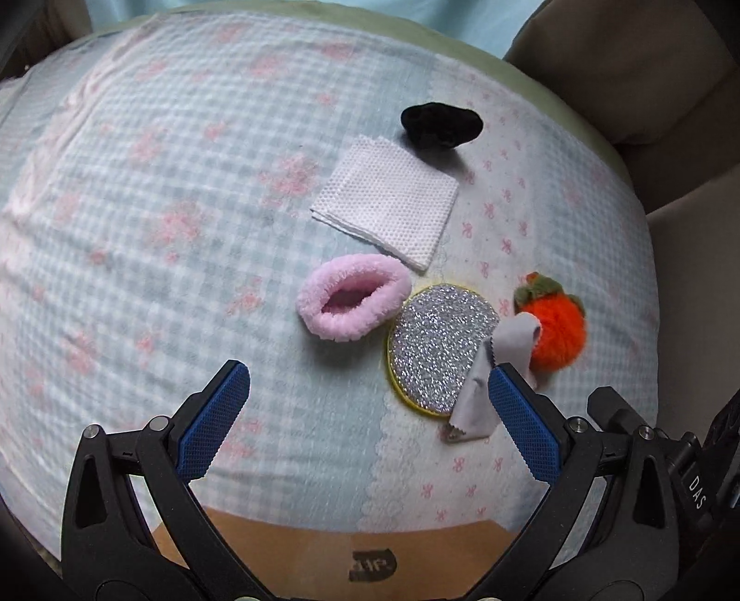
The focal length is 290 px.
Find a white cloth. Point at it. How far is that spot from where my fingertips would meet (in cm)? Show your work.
Where the fingertips would meet: pixel (369, 357), depth: about 13.1 cm
White cloth: pixel (384, 197), depth: about 23.8 cm
Forward = object depth - fingertip depth = 23.8 - 13.1 = 10.7 cm
Right of the fingertips: about 1.2 cm
Down from the fingertips: about -10.9 cm
Straight-line distance = sqrt(forward^2 + right^2 + down^2) = sqrt(10.7^2 + 1.2^2 + (-10.9)^2) = 15.3 cm
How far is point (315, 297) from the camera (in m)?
0.169
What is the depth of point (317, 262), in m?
0.218
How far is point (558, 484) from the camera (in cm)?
4.5
